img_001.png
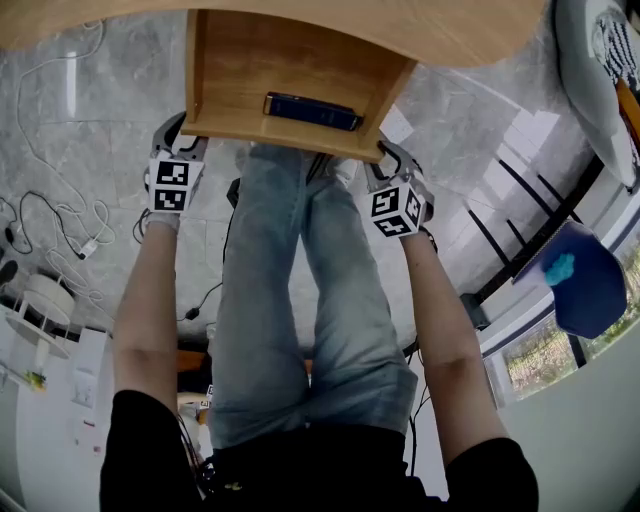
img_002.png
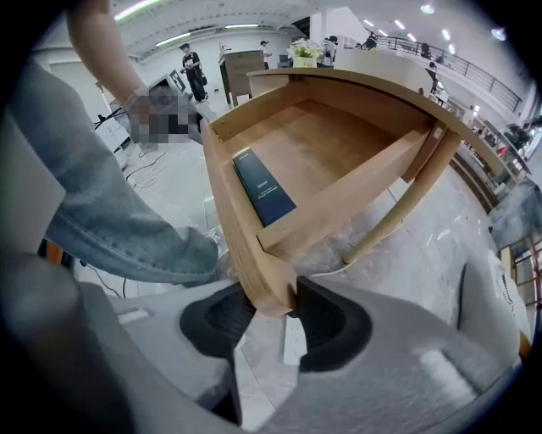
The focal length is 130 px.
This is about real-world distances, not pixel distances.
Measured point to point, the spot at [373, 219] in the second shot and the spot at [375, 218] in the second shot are 1.6 centimeters apart.
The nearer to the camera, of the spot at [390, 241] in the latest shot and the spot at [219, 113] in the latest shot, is the spot at [390, 241] in the latest shot.
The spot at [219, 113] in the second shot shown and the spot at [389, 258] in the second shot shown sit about 237.5 centimeters from each other.
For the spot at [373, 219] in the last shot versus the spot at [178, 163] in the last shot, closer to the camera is the spot at [373, 219] in the last shot.
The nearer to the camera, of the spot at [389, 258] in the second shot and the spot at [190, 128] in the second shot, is the spot at [190, 128] in the second shot.
